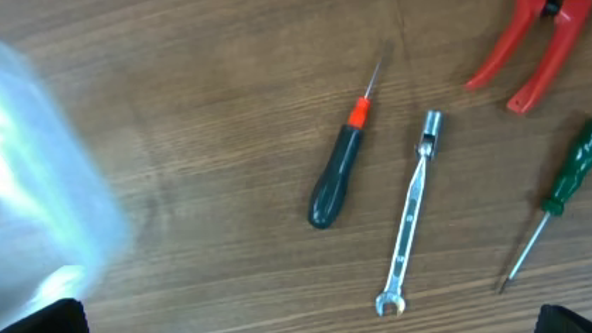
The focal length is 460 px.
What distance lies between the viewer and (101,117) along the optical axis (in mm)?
378

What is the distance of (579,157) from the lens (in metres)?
0.30

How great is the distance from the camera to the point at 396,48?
1.127ft

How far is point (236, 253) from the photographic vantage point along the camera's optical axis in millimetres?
346

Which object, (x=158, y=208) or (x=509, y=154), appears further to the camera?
(x=158, y=208)

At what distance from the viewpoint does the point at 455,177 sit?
0.33 m

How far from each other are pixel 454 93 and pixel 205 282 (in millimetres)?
232

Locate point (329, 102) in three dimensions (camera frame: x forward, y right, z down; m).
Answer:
(0.347, 0.026, -0.049)

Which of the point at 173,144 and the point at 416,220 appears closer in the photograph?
the point at 416,220

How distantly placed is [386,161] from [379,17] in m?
0.11

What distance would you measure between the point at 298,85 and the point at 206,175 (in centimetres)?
10.0

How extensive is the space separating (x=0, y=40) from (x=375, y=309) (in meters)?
0.39

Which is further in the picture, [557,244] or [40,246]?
[40,246]

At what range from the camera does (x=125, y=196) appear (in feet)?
1.20

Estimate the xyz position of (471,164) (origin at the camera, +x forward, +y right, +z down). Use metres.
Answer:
(0.325, 0.126, -0.002)

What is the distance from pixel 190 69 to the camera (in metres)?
0.37

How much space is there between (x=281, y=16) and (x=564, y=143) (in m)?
0.23

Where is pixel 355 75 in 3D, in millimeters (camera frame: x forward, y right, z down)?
(346, 45, -69)

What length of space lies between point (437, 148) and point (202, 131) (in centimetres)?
17.9

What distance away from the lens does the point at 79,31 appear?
0.39m

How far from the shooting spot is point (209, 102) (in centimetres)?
36.4
